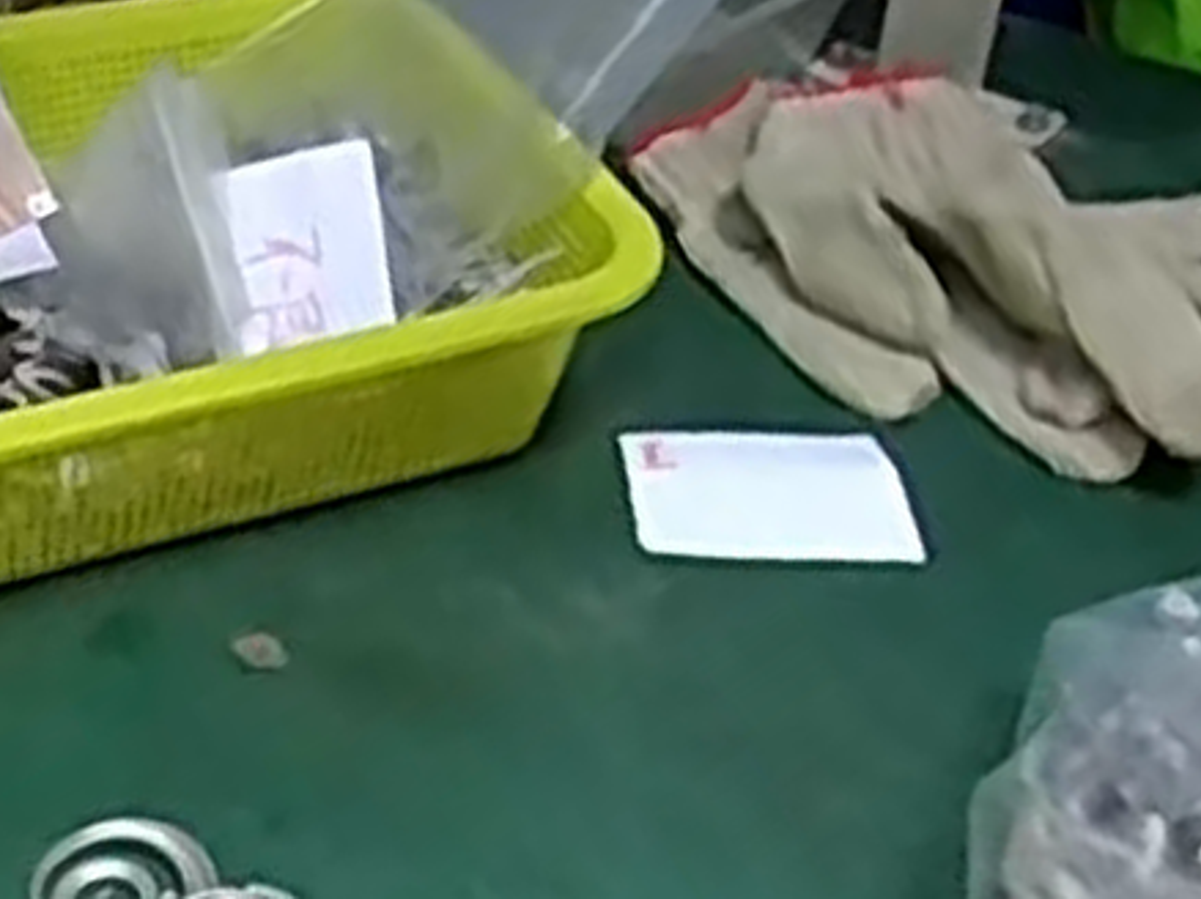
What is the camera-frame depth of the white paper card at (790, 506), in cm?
57.5
